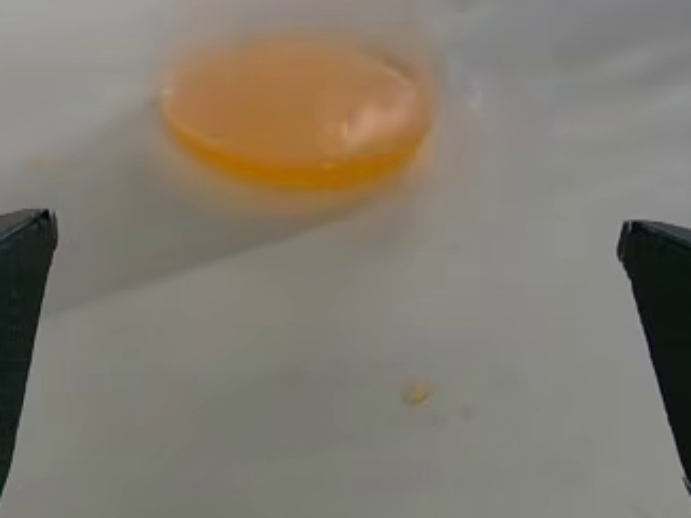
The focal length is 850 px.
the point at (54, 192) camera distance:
23.1 cm.
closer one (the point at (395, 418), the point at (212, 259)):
The point at (395, 418).
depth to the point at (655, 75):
29.6 cm.
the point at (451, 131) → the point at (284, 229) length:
6.8 cm.
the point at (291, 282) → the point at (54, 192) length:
7.6 cm.
